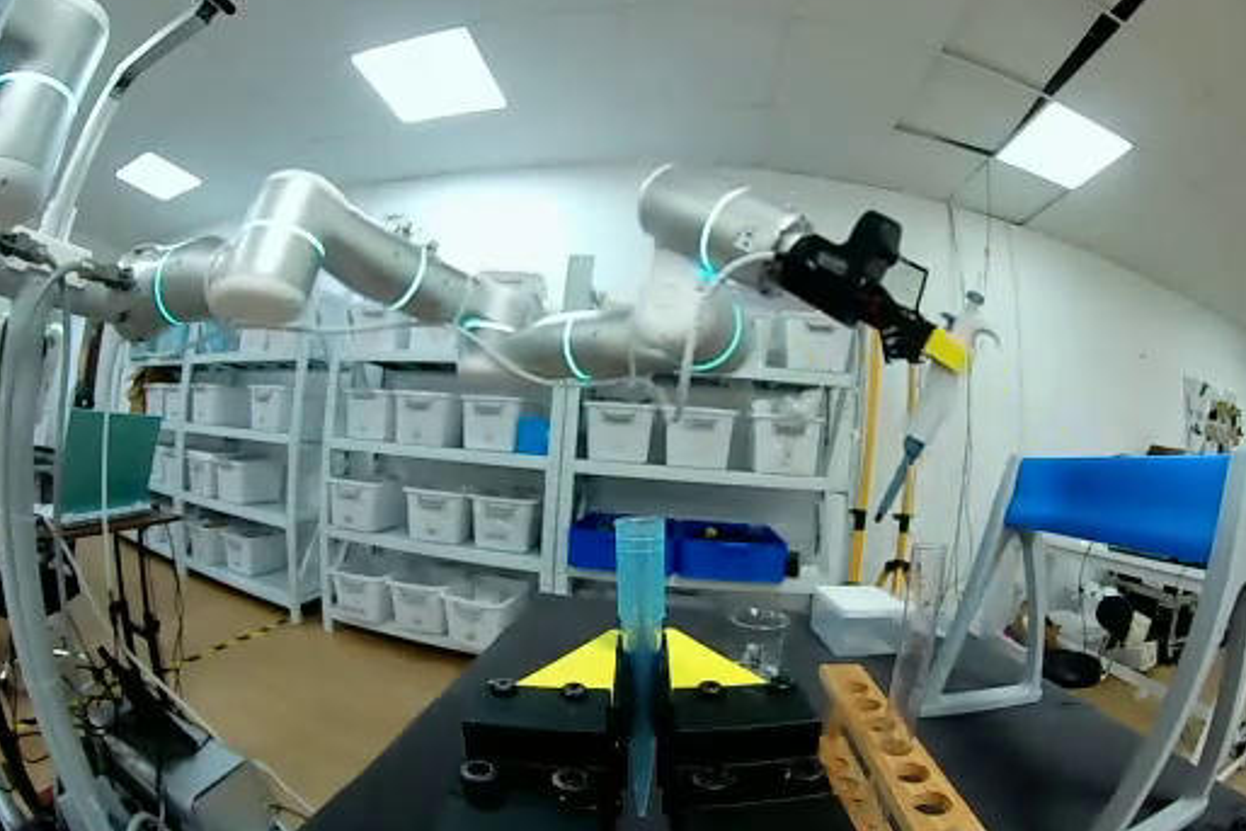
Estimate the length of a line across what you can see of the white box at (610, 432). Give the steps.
Real size ~ 25.1 cm
Edge pixels: (587, 432), (650, 432)
Apparent size = 650 - 587 = 63 px
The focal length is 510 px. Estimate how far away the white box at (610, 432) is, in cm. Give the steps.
Depth = focal length * real size / apparent size = 510 * 25.1 / 63 = 203.2 cm
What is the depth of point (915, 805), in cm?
17.9
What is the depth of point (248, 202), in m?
2.620
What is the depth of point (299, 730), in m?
1.223
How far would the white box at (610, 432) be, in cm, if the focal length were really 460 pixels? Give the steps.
Depth = focal length * real size / apparent size = 460 * 25.1 / 63 = 183.3 cm
